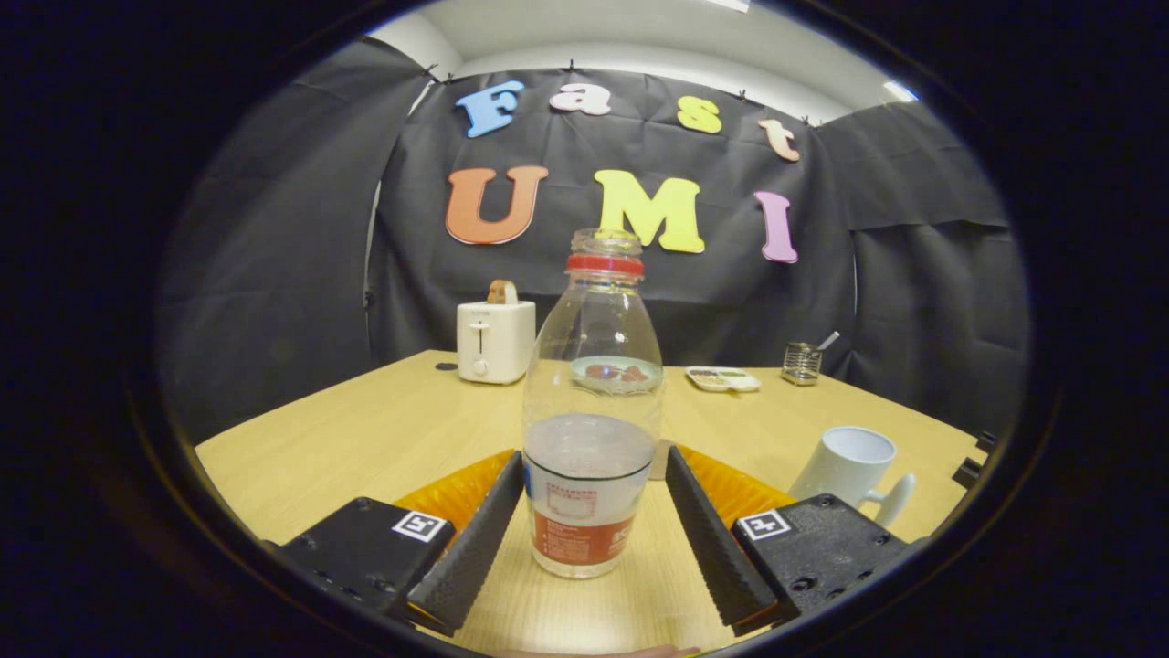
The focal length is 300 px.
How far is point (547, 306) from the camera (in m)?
0.77
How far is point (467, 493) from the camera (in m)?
0.10
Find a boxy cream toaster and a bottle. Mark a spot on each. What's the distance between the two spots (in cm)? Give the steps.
Boxy cream toaster: pixel (497, 321), depth ≈ 49.4 cm
Bottle: pixel (595, 382), depth ≈ 10.7 cm
Offset in the image plane ≈ 17.5 cm
Depth offset = 49.4 - 10.7 = 38.7 cm
Straight-line distance = √(offset in the image plane² + depth offset²) = √(17.5² + 38.7²) = 42.5 cm
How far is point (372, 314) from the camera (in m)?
0.74
